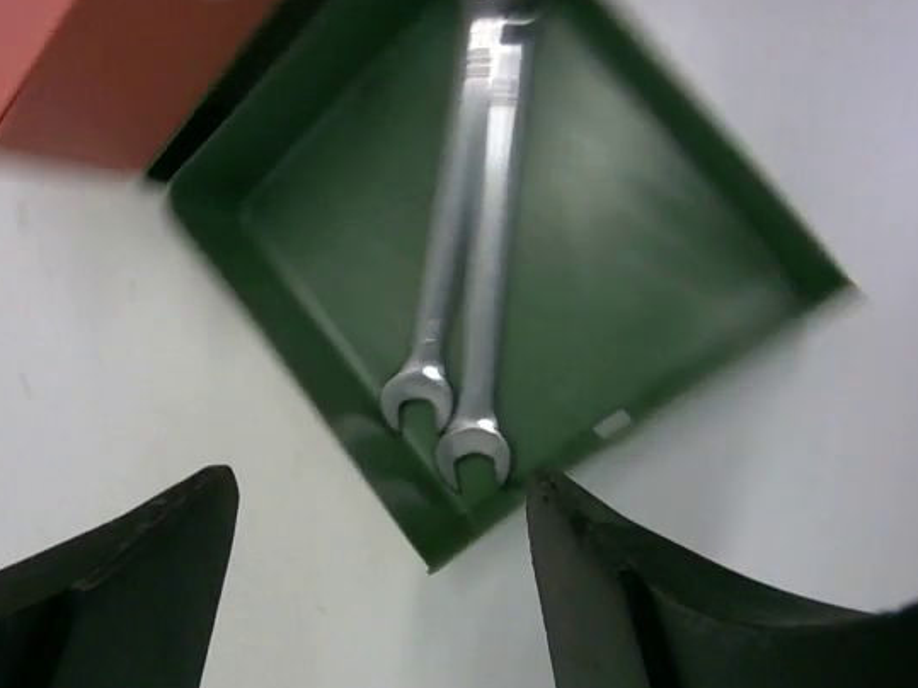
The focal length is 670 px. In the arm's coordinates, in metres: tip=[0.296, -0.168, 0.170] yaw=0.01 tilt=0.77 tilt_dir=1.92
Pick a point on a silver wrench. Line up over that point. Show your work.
Silver wrench: pixel (472, 433)
Spot straight below the gripper: (506, 385)
Gap right in the picture ≈ -0.014 m
Gap up in the picture ≈ -0.023 m
Picture right, in the arm's axes = (cos(yaw), sin(yaw)) = (cos(0.01), sin(0.01)) = (1.000, 0.010)
Picture up, in the arm's axes = (-sin(yaw), cos(yaw)) = (-0.010, 1.000)
Move = gap right · picture right + gap up · picture up = -0.014 · (1.000, 0.010) + (-0.023) · (-0.010, 1.000) = (-0.014, -0.023) m
New position = tip + move = (0.296, -0.168) + (-0.014, -0.023) = (0.282, -0.191) m
Distance to move = √((-0.014)² + (-0.023)²) = 0.027 m
Lined up before the move (within 0.02 m)? 0.027 ≥ 0.02, so no
